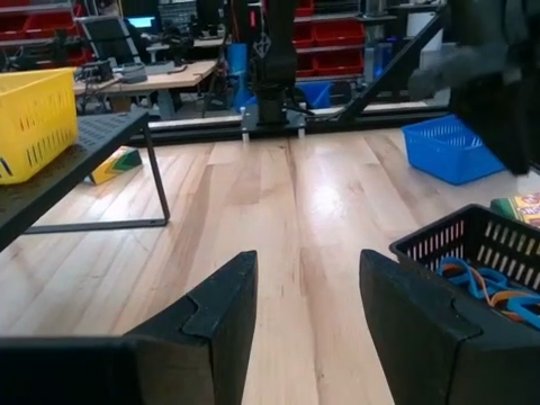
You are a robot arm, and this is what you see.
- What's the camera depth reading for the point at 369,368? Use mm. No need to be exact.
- Approximately 251 millimetres
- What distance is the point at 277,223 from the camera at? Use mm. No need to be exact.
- Approximately 432 millimetres
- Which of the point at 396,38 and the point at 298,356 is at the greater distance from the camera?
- The point at 396,38
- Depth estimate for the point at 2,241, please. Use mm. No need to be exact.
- Approximately 191 millimetres
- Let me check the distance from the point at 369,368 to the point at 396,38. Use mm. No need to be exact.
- Approximately 4028 millimetres
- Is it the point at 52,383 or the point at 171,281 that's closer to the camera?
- The point at 52,383
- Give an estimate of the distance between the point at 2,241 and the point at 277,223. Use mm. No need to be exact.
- Approximately 283 millimetres
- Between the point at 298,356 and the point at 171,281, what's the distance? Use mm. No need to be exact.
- Approximately 151 millimetres
